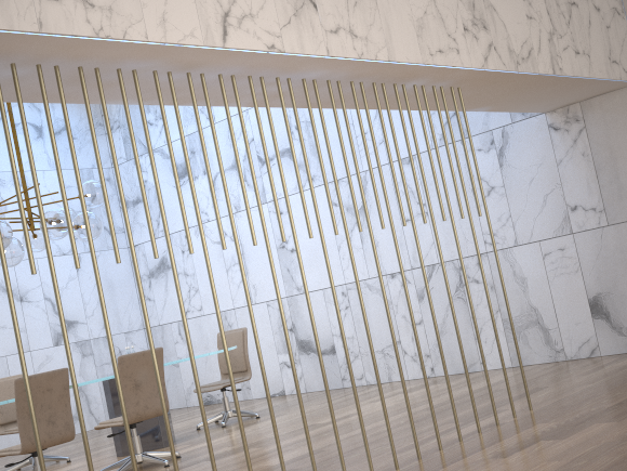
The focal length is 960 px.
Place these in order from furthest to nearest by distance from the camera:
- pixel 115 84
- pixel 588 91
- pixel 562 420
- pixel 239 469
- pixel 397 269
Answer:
1. pixel 397 269
2. pixel 588 91
3. pixel 239 469
4. pixel 562 420
5. pixel 115 84

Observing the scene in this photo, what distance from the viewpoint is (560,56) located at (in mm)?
8043

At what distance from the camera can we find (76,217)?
29.0 feet

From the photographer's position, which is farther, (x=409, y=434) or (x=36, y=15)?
(x=409, y=434)

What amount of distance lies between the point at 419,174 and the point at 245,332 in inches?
104

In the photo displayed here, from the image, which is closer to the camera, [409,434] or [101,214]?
[409,434]

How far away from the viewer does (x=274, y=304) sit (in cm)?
1253

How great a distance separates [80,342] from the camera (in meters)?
13.4

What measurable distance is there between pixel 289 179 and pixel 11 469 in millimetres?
4878

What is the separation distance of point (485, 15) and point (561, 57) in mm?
1123

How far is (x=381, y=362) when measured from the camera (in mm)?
11467

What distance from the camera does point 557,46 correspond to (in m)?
8.04

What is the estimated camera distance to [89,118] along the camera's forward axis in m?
4.64

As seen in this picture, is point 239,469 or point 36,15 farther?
point 239,469

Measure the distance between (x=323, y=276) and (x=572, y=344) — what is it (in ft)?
10.8

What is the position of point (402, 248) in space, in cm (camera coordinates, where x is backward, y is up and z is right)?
(-1113, -15, 102)

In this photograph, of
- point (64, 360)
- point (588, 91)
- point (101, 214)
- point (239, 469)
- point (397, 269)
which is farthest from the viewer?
point (101, 214)

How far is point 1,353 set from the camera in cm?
1247

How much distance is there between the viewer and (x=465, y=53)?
691 centimetres

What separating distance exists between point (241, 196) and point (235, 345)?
3.42 metres

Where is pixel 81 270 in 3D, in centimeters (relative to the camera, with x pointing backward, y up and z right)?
(-1369, -50, -335)

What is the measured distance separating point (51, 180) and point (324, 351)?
4779 millimetres

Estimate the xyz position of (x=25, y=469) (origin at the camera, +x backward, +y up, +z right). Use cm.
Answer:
(-996, -248, -305)
